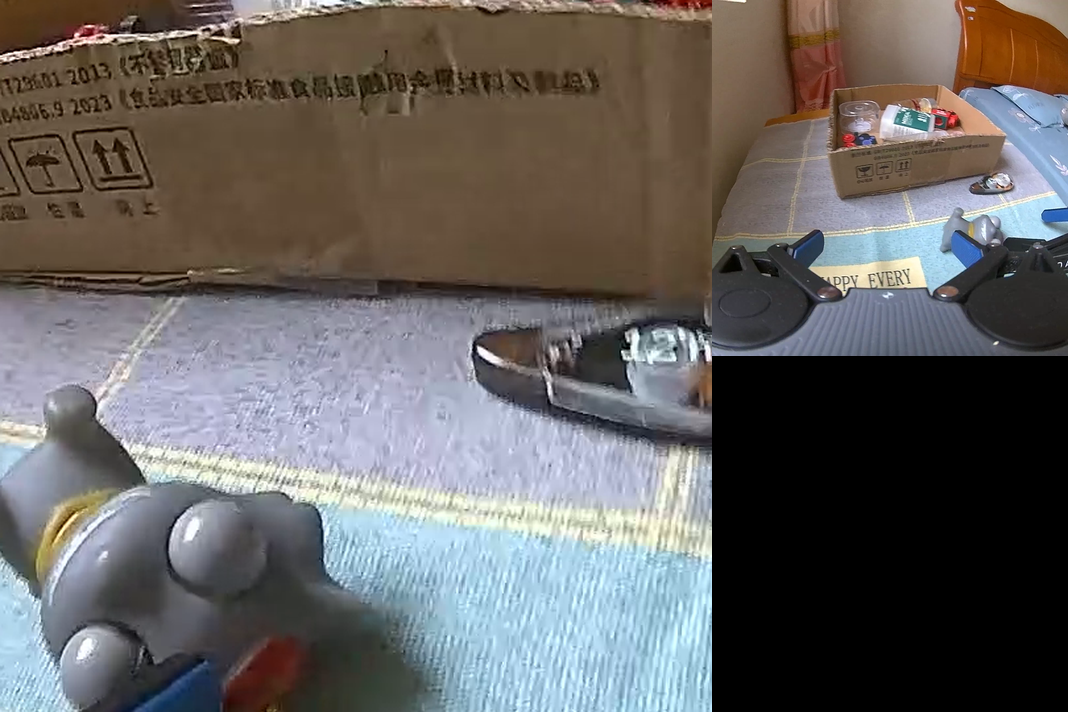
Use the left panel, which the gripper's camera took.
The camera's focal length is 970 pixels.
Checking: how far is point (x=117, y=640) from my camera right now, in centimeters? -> Around 14.9 cm
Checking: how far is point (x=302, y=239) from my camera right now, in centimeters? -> Around 24.9 cm
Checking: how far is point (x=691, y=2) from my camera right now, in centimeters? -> Around 27.9 cm
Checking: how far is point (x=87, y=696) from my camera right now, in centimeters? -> Around 14.5 cm
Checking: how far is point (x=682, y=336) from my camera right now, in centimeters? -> Around 20.7 cm
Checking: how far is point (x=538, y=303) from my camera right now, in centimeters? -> Around 23.9 cm
